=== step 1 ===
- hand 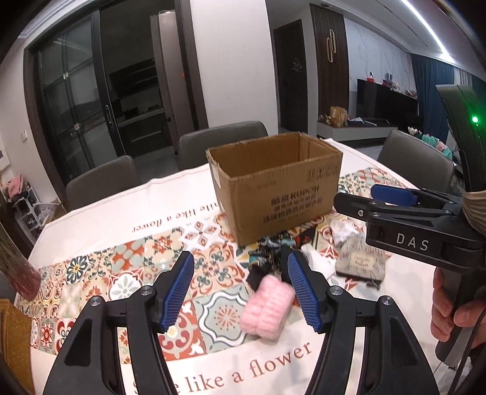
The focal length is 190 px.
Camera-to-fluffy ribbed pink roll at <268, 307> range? 22 cm.
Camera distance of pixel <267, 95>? 132 cm.
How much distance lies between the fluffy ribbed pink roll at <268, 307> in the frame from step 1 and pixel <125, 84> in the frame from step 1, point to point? 376 cm.
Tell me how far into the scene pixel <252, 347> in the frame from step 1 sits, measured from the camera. 21 cm.
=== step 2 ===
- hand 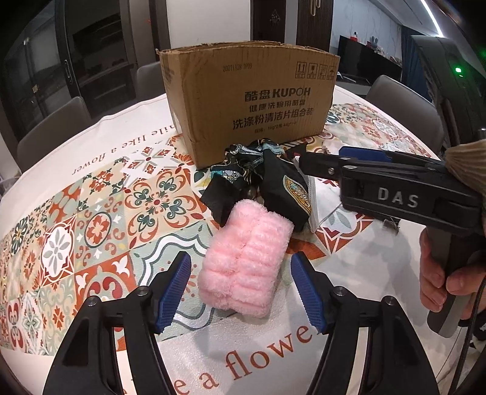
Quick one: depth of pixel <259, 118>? 21 cm.
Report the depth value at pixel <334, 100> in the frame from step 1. 223 cm.
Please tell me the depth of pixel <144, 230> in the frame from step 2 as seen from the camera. 19 cm.
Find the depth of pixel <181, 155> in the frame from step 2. 26 cm.
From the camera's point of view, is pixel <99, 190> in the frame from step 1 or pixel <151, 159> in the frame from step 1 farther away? Pixel <151, 159> in the frame from step 1.
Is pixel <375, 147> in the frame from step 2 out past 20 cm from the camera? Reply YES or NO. YES.
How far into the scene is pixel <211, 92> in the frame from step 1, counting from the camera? 119 cm.
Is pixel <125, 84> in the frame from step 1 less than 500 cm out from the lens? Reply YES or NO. YES.
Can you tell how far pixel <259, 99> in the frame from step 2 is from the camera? 19 cm.
